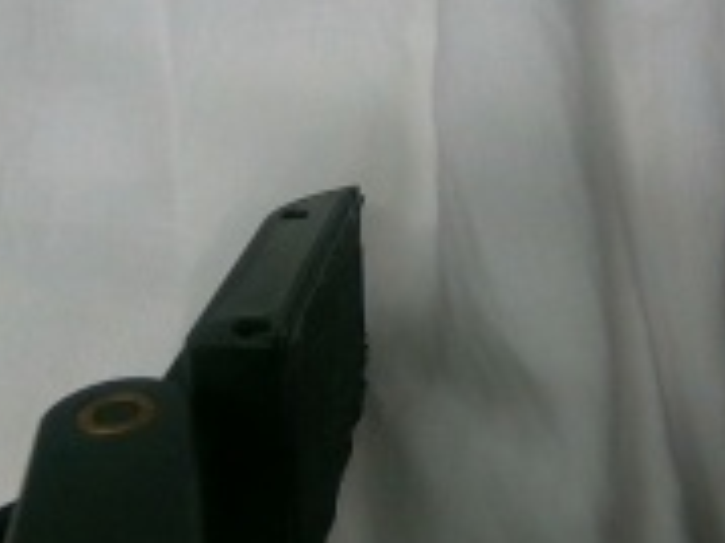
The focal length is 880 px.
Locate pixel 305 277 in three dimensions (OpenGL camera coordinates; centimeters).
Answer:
(-0.5, 0.0, -8.3)

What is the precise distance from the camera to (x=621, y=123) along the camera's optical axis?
4.55 inches

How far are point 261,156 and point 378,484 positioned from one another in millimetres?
52

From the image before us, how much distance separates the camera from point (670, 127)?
0.114 meters

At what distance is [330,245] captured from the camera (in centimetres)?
9.1

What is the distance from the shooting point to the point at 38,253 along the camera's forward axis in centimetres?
13.6

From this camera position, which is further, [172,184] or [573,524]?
[172,184]

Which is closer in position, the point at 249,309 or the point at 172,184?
the point at 249,309

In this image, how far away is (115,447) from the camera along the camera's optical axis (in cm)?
6.9

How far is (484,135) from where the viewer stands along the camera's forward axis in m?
0.116

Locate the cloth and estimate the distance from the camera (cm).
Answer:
(18, 42), 15.1 cm

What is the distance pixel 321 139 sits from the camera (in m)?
0.131

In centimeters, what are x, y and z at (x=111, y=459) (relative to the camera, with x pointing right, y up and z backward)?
(-1.8, -1.4, -6.8)

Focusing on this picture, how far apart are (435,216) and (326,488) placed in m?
0.046

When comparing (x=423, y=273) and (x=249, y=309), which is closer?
(x=249, y=309)

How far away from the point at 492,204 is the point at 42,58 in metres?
0.083

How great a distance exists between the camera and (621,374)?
10.1cm

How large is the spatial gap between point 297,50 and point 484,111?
0.035 meters
